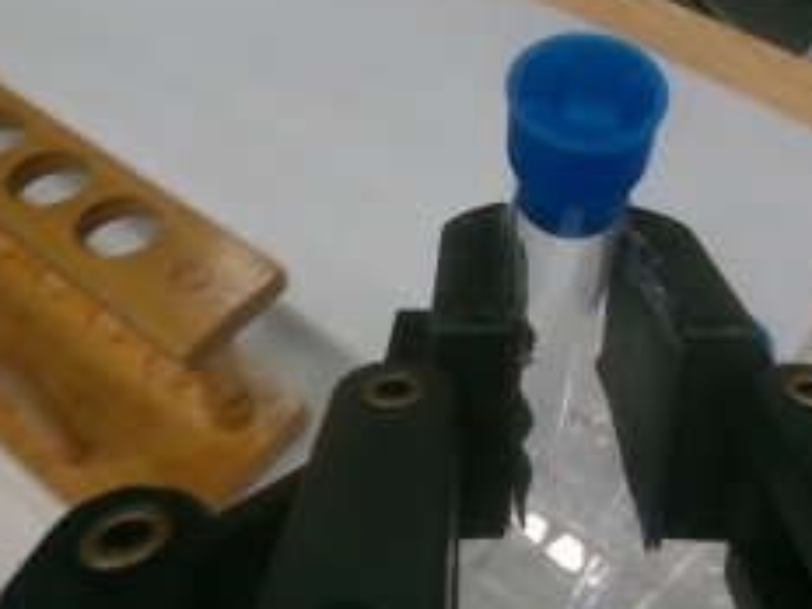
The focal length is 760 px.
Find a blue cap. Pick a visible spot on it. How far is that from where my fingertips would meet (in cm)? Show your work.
Where the fingertips would meet: at (545, 274), depth ≈ 11.2 cm
Blue cap: at (586, 85), depth ≈ 7.3 cm
Forward = object depth − fingertip depth = 7.3 − 11.2 = -3.9 cm
Right of the fingertips ≈ 0.1 cm
Down from the fingertips ≈ -2.0 cm
Distance = √(forward² + right² + down²) = √((-3.9)² + 0.1² + (-2.0)²) = 4.4 cm
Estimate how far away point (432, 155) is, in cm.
36.4
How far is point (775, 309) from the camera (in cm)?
32.0
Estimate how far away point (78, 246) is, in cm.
20.0
